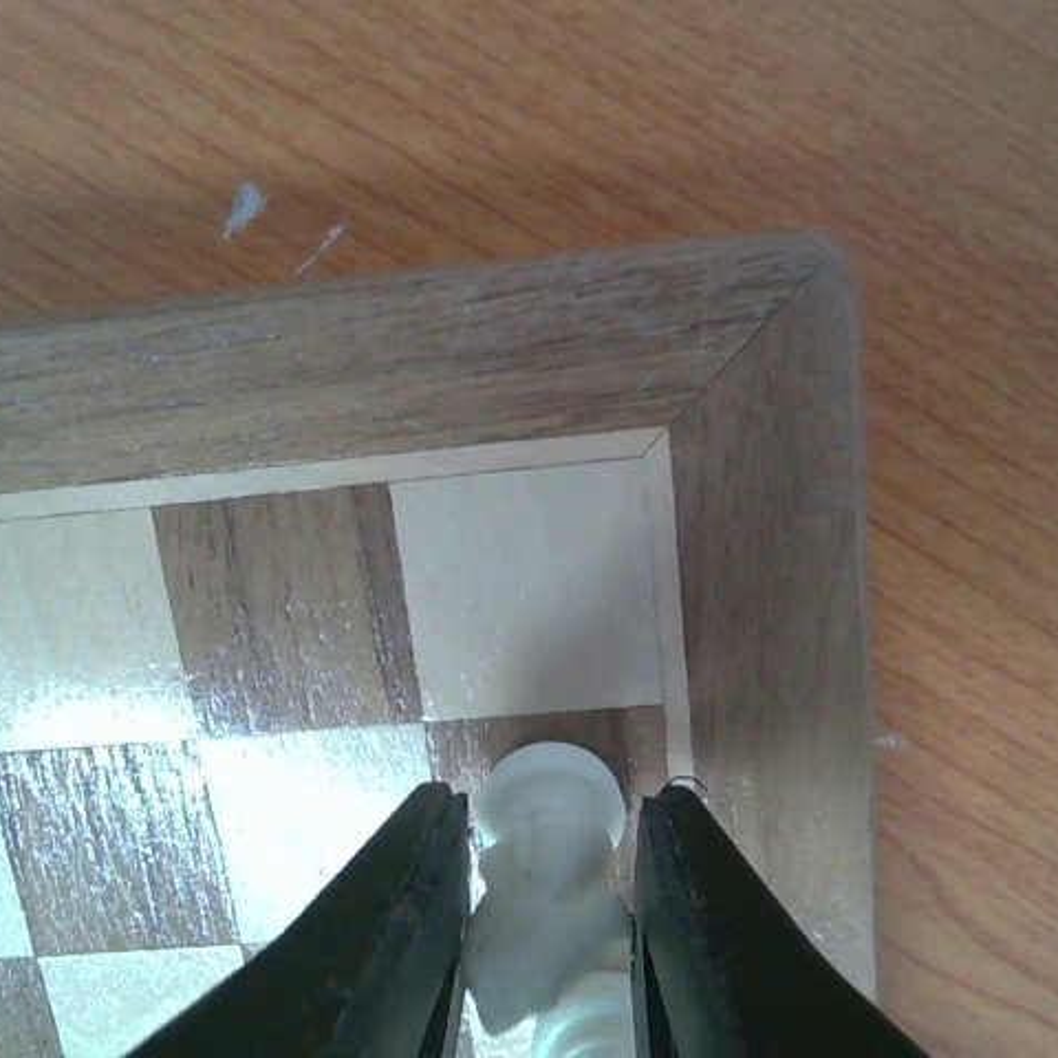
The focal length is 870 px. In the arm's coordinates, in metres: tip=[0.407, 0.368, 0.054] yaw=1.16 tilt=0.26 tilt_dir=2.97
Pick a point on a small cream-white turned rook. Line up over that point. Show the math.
Small cream-white turned rook: pixel (552, 935)
Spot straight below the gripper: (559, 831)
Offset right in the image ≈ -0.001 m
Offset up in the image ≈ -0.006 m
Image right, in the arm's axes = (cos(yaw), sin(yaw)) = (cos(1.16), sin(1.16)) = (0.399, 0.917)
Image up, in the arm's axes = (-sin(yaw), cos(yaw)) = (-0.917, 0.399)
Move = offset right · image right + offset up · image up = -0.001 · (0.399, 0.917) + (-0.006) · (-0.917, 0.399) = (0.005, -0.003) m
Goal = tip + move = (0.407, 0.368) + (0.005, -0.003) = (0.412, 0.365) m
Distance to move = √(0.005² + (-0.003)²) = 0.006 m
Lined up to begin with (within 0.02 m)? 0.006 < 0.02, so yes
